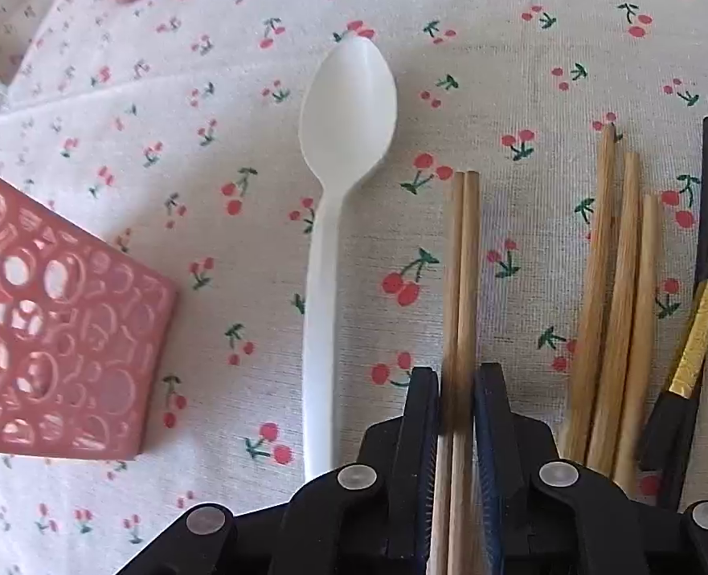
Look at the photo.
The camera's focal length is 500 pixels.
The z-distance from the camera to the spot at pixel 486,125 is one hundred forty-nine millimetres.
The spot at pixel 345,104 sits one hundred fifty-five millimetres from the camera.
Between the spot at pixel 251,57 and the spot at pixel 417,432, the object deeper in the scene is the spot at pixel 251,57.
